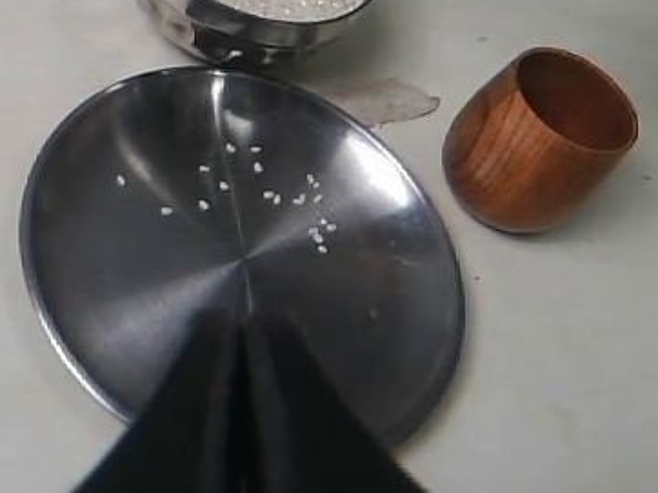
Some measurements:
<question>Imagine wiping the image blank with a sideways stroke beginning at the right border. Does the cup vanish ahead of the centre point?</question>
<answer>Yes</answer>
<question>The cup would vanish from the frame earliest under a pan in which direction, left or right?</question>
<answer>Left</answer>
